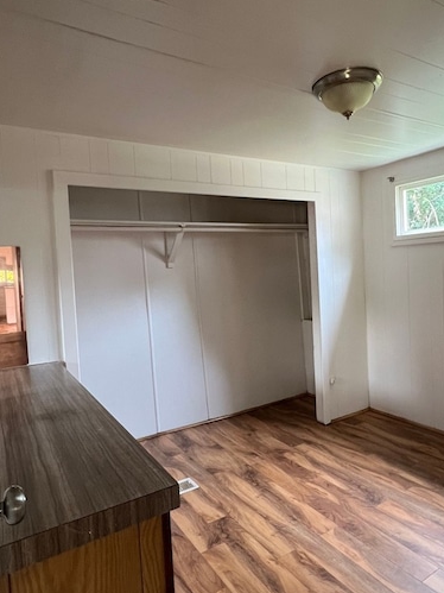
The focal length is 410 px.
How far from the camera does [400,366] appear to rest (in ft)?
11.9

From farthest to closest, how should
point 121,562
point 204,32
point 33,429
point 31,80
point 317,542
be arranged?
1. point 317,542
2. point 31,80
3. point 204,32
4. point 33,429
5. point 121,562

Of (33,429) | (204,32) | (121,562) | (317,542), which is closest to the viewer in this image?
(121,562)

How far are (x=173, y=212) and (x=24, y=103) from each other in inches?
67.2

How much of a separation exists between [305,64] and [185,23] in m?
0.56

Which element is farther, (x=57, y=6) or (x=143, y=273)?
(x=143, y=273)

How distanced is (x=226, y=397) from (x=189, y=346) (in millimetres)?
676

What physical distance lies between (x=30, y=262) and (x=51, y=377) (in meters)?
0.87

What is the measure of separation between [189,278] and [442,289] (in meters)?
2.15

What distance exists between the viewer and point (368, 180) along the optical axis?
3.74 m

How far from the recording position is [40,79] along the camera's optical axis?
5.72ft

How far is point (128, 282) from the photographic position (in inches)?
137

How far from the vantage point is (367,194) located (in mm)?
3771

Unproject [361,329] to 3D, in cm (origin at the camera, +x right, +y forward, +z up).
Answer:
(137, 392, -32)

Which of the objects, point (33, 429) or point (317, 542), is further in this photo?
point (317, 542)

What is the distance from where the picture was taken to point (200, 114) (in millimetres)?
2187

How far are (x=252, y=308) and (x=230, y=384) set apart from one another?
2.58 ft

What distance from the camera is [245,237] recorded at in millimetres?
4037

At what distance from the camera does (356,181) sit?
380 cm

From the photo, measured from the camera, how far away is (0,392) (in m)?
1.57

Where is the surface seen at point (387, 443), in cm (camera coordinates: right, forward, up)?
(135, 325, -119)

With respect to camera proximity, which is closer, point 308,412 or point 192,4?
point 192,4

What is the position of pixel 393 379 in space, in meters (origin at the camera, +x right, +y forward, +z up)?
(1.61, 3.72, -0.77)
